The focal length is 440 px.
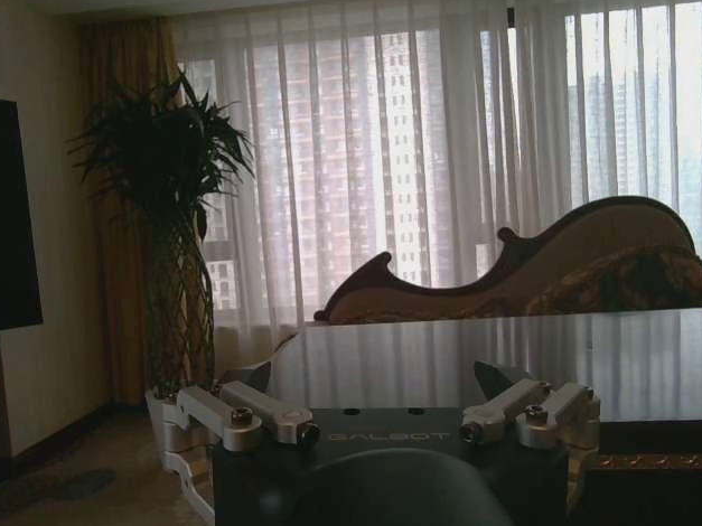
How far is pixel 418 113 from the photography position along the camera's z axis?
256.7 cm

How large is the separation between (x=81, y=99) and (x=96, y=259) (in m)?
0.928

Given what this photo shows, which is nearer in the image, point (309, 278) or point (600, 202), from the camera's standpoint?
point (600, 202)

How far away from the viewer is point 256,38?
2612 mm

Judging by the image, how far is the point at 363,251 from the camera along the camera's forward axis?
8.613ft

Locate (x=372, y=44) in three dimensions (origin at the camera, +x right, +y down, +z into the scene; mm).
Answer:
(124, -1274, 2567)

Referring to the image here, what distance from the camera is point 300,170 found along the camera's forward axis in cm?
263.1

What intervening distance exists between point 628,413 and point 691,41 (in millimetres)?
3019

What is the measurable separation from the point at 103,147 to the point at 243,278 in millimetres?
1136

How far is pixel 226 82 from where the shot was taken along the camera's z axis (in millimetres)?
2642

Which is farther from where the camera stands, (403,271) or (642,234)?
(403,271)

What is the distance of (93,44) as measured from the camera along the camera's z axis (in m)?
2.514

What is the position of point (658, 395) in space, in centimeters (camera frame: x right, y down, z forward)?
(27.1, 11.7, 38.2)

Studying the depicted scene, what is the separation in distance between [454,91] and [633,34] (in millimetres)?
1047

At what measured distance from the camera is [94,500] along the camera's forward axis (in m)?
1.736

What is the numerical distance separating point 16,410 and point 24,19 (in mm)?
1893

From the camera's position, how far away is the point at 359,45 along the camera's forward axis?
257.2cm

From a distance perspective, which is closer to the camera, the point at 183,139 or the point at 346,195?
the point at 183,139

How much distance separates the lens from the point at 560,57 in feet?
8.278

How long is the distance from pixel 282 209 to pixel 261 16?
114.6cm

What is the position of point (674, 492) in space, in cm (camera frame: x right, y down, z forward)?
(24.0, 17.1, 32.3)
